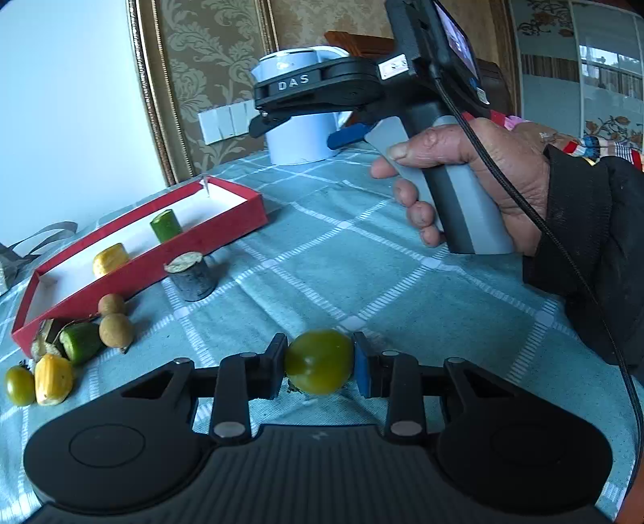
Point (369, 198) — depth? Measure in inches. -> Point (369, 198) sits about 14.0 inches away.
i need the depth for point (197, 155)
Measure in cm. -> Its depth is about 69.0 centimeters.
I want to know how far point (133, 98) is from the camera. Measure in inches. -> Its depth is about 22.3 inches.
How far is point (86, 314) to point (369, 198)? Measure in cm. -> About 33.5 centimeters apart.
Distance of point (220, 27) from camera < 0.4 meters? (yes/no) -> No.
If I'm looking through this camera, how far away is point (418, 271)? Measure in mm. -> I'd estimate 224 millimeters.
